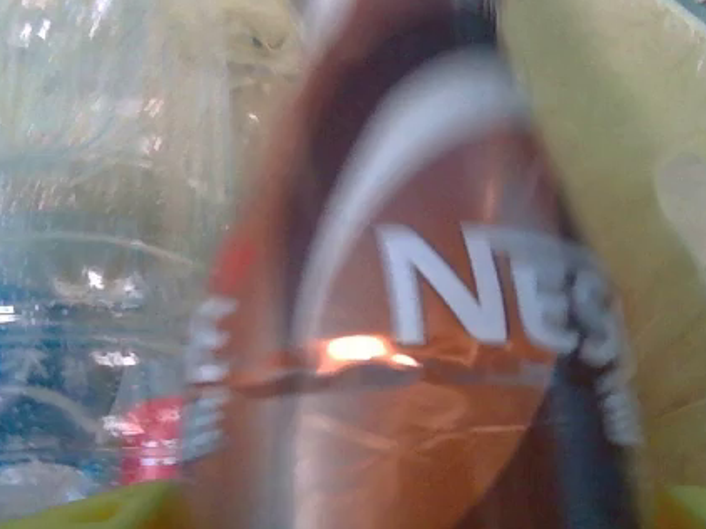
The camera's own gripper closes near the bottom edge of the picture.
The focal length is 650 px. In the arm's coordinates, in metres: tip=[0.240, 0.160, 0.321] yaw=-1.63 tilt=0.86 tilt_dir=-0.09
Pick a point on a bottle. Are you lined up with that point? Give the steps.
Bottle: pixel (412, 412)
Where the gripper would land if lowered vertically: (418, 516)
Error right in the picture ≈ -0.001 m
Error up in the picture ≈ 0.011 m
Picture right, in the arm's axes = (cos(yaw), sin(yaw)) = (cos(-1.63), sin(-1.63)) = (-0.059, -0.998)
Picture up, in the arm's axes = (-sin(yaw), cos(yaw)) = (0.998, -0.059)
Move = error right · picture right + error up · picture up = -0.001 · (-0.059, -0.998) + 0.011 · (0.998, -0.059) = (0.011, 0.000) m
Goal = tip + move = (0.240, 0.160) + (0.011, 0.000) = (0.251, 0.160) m
Length of the move = √(0.011² + 0.000²) = 0.011 m
Lined up (within 0.02 m)? 0.011 < 0.02, so yes
